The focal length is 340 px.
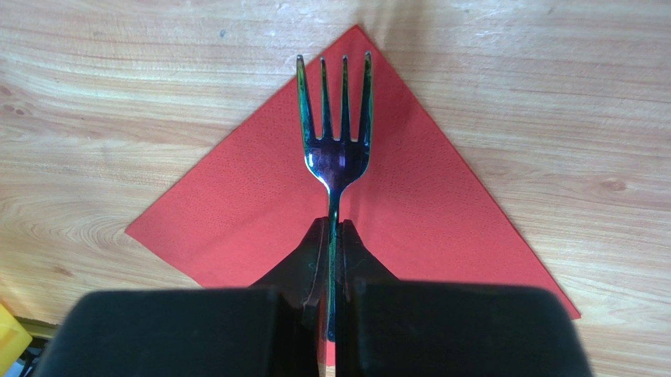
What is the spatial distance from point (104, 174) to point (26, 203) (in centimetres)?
8.4

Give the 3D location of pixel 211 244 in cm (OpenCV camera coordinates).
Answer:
(-7.5, 3.6, 21.2)

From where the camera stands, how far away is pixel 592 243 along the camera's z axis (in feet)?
0.512

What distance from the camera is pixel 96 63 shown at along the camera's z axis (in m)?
0.142

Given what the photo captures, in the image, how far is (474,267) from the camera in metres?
0.180

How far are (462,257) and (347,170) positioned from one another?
0.319 feet

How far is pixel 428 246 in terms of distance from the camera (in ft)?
0.579

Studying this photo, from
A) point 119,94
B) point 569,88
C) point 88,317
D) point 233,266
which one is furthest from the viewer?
point 233,266

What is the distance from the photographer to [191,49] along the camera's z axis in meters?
0.130

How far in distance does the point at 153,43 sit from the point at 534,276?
0.687 feet

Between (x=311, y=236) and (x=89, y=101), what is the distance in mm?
126

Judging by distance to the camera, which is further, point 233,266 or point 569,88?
point 233,266

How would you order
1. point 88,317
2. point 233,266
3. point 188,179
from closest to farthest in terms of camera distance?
point 88,317 < point 188,179 < point 233,266

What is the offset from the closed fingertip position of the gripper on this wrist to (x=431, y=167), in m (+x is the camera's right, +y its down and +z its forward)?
(0.044, -0.025, -0.005)

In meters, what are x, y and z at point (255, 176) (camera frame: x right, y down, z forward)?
(-0.037, -0.005, 0.167)

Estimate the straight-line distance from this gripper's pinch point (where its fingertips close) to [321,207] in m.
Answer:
0.024

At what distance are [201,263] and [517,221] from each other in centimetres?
19.1

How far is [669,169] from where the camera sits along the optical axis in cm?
12.6

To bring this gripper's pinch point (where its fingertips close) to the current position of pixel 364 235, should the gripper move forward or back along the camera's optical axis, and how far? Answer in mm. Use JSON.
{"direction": "forward", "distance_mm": 31}

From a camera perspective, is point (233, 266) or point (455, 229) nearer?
point (455, 229)

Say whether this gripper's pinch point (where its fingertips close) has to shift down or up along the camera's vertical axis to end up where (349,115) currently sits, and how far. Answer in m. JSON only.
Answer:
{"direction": "up", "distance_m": 0.042}

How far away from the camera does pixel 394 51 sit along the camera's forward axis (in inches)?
4.61

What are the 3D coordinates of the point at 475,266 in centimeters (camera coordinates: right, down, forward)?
(7.7, 4.2, 17.9)

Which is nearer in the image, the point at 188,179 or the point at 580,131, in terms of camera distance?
the point at 580,131

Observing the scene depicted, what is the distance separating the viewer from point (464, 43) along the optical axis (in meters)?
0.111

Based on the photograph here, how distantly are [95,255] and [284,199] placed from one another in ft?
0.582

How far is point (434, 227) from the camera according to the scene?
0.167 meters
